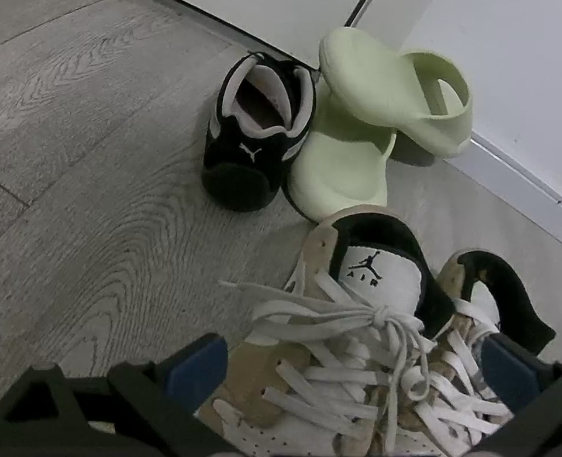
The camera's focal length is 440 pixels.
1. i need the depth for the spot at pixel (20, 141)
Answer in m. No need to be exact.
I'd say 0.34 metres.
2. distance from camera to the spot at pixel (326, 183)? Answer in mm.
I'd estimate 428 millimetres.
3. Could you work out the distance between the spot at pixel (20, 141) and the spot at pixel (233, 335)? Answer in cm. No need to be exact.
They're about 25 centimetres apart.
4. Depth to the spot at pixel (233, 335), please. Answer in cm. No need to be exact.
The depth is 31 centimetres.
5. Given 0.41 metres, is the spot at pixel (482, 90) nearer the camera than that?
No
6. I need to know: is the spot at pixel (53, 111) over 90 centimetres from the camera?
No
